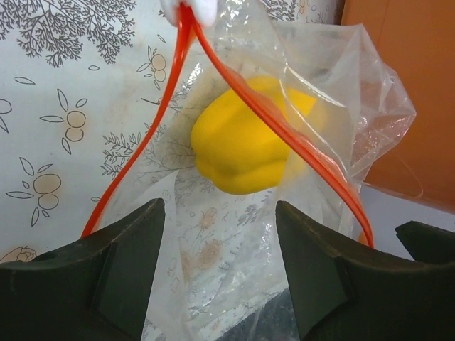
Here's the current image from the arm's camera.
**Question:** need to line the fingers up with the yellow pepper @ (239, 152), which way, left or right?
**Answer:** right

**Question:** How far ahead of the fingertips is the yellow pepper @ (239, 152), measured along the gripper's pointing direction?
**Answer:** 3.5 cm

